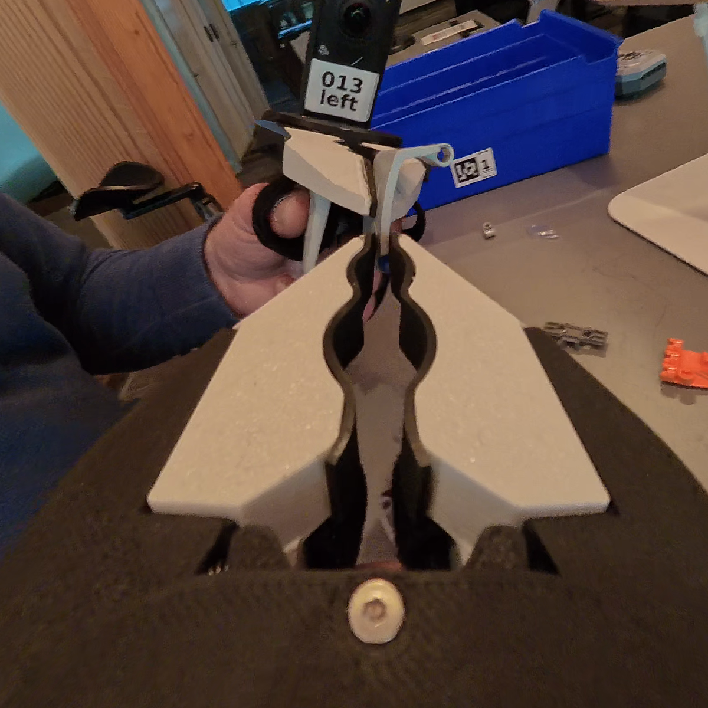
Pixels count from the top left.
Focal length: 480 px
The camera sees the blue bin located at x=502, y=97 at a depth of 37.2 cm.
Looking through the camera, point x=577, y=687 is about 4.9 cm away.
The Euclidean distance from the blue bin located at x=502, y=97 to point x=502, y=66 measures 20.8 cm.
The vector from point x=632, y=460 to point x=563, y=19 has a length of 54.6 cm.
